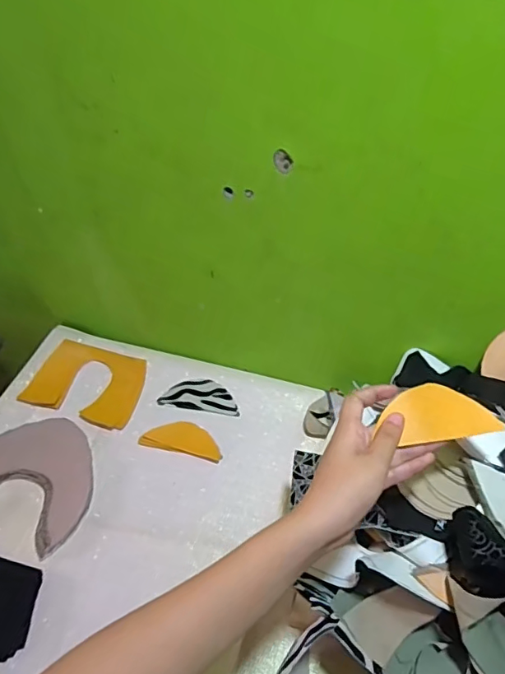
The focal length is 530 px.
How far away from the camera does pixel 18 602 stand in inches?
23.44

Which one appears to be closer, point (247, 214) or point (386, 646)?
point (386, 646)

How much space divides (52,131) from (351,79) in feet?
1.094

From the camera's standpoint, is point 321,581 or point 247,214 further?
point 247,214

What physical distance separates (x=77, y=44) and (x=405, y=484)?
1.677ft

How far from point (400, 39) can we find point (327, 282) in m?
0.267

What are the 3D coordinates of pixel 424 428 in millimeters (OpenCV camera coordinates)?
(137, 73, 403)

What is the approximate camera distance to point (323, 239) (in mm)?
624

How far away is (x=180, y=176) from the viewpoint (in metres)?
0.632

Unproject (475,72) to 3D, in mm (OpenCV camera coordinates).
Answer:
(190, -219, 466)

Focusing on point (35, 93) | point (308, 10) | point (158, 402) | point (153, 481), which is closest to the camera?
point (308, 10)

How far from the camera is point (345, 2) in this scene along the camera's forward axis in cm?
46.5

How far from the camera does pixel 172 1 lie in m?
0.516

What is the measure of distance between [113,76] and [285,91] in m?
0.173

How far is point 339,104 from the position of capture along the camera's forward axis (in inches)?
20.41

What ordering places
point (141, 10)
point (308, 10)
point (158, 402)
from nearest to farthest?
1. point (308, 10)
2. point (141, 10)
3. point (158, 402)

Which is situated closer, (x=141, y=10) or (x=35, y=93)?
(x=141, y=10)

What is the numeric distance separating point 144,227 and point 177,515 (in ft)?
1.165

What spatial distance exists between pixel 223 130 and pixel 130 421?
0.399 metres

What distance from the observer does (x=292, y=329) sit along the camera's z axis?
0.749 metres

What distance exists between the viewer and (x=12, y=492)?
68.4cm

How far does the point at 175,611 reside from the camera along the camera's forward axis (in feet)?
1.069

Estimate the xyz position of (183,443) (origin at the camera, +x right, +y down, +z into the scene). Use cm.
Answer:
(-9.2, 15.1, 73.5)
